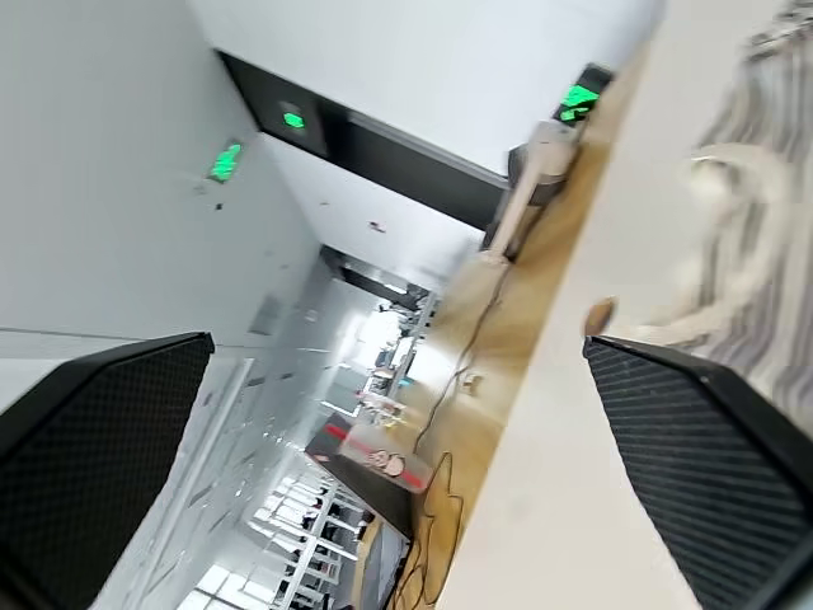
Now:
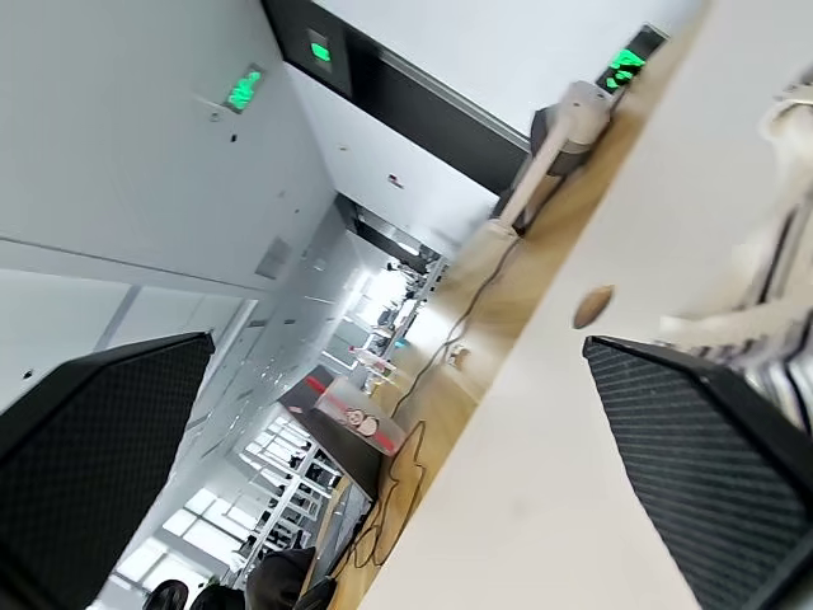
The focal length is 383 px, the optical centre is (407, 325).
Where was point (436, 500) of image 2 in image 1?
[480, 524]
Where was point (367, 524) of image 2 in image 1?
[409, 566]
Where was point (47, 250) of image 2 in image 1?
[44, 336]
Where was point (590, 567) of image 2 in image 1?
[651, 549]
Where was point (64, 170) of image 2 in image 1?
[57, 257]
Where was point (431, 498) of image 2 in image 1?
[474, 525]
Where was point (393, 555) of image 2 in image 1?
[445, 590]
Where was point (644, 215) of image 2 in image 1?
[629, 231]
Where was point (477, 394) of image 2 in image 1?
[500, 416]
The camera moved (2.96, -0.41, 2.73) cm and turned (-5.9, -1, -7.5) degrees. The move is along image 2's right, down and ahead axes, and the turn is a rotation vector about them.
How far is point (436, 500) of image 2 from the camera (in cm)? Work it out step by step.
Same point in image 1: (480, 524)
Lens distortion: small
With the camera's turn undone = (480, 524) rotated by (5.9, 1, 7.5) degrees = (460, 485)
Shift in x = 460 - 436 = 24 px
Pixels from centre = 460 - 407 = 53 px
Depth = (focal length × move right - pixels from centre × move ahead) / shift = (383 × 2.96 - 53 × 2.73) / 24 = (1133.68 - 144.69) / 24 = 988.99 / 24 = 41.2 cm
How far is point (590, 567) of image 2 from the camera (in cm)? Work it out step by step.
Same point in image 1: (651, 549)
Lens distortion: small
With the camera's turn undone = (651, 549) rotated by (5.9, 1, 7.5) degrees = (619, 529)
Shift in y = 529 - 567 = -38 px
Pixels from centre = 529 - 325 = 204 px
Depth = (focal length × move down - pixels from centre × move ahead) / shift = (383 × (-0.41) - 204 × 2.73) / (-38) = (-157.03 - 556.92) / (-38) = -713.95 / (-38) = 18.8 cm
